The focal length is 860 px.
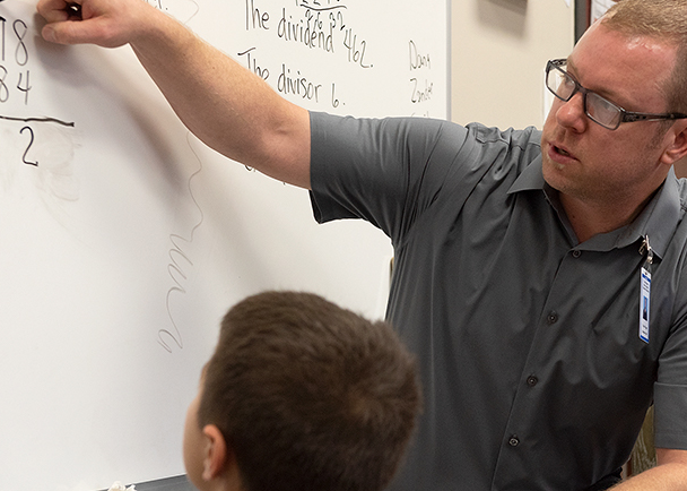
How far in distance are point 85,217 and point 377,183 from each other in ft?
1.48

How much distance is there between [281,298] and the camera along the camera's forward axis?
0.79 meters

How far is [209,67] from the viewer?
1.10 metres

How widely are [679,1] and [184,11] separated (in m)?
0.75

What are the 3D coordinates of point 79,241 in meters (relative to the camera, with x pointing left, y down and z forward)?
(0.32, 0.00, 1.06)

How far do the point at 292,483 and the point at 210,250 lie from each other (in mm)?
543

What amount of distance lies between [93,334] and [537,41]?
156cm

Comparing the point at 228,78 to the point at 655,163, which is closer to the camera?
the point at 228,78

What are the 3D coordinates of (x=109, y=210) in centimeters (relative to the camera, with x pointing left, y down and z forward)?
(30, -4, 109)

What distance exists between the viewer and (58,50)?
3.39 feet

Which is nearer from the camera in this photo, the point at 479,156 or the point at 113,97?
the point at 113,97

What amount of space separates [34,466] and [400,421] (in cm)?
48

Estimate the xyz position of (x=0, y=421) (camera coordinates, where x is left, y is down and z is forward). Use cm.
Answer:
(39, 20, 97)

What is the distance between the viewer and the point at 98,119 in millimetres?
1083

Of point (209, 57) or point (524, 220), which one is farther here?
point (524, 220)

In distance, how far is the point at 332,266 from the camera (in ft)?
4.84

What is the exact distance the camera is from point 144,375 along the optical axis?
1.13 meters

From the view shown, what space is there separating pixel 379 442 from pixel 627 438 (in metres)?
0.80

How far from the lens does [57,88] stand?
1.03 metres

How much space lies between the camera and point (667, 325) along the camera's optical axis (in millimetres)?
1316

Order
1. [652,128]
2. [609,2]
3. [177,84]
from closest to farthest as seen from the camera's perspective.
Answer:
[177,84] < [652,128] < [609,2]

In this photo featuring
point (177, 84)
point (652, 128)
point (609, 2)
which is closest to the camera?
point (177, 84)

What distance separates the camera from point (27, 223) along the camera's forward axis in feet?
3.29
